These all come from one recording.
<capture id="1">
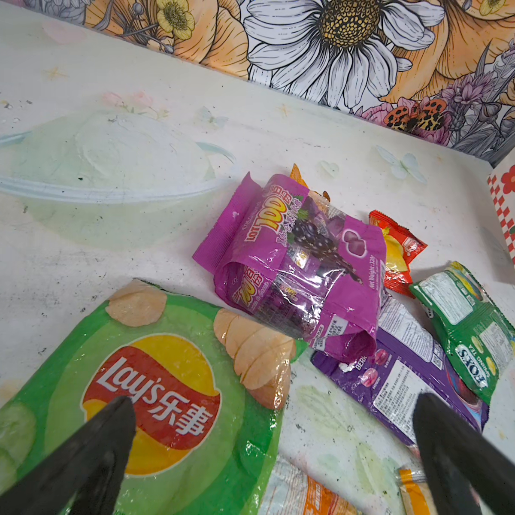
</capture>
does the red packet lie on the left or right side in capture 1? right
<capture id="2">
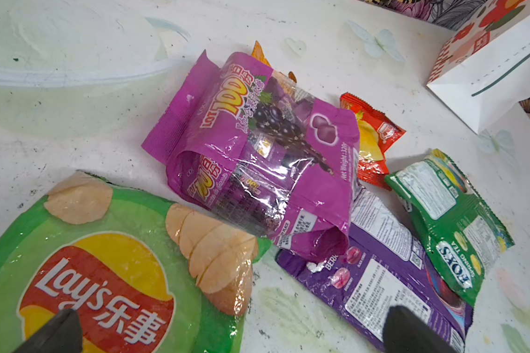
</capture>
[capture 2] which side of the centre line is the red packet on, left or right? right
